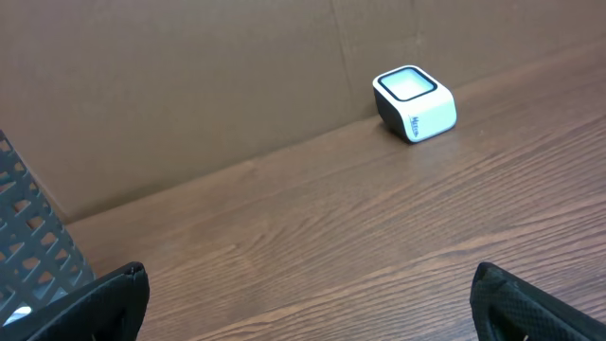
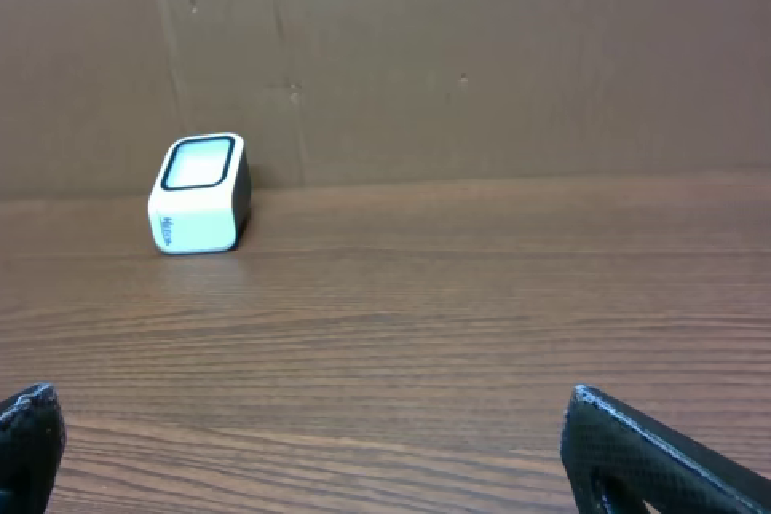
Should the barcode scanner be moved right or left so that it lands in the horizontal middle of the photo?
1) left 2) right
2
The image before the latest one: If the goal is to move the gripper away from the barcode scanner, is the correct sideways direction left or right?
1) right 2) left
2
